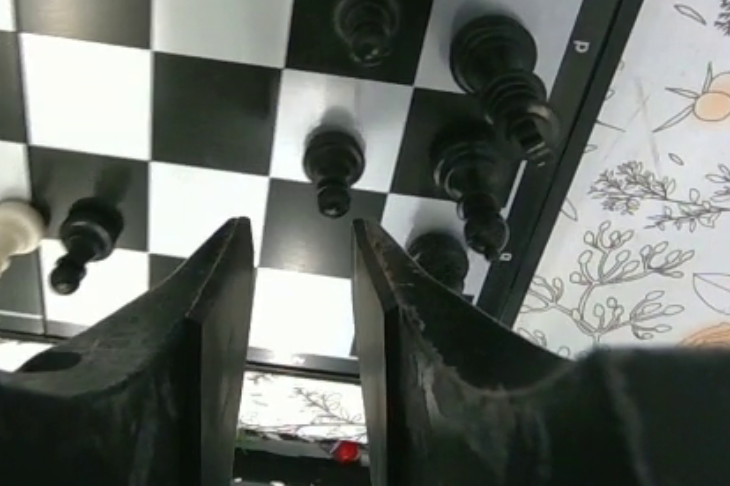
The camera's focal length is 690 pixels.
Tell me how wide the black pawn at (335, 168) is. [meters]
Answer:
0.015 metres
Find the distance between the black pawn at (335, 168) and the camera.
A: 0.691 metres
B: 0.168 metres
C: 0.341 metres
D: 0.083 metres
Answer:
B
